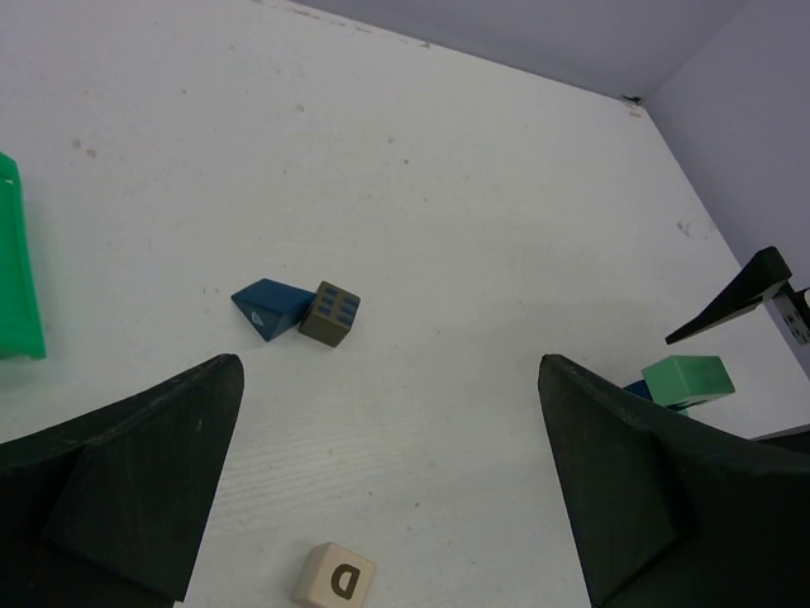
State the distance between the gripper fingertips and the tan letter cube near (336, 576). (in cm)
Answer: 15.7
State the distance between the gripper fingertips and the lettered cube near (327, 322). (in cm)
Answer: 18.4
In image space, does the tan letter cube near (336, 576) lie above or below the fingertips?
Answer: below
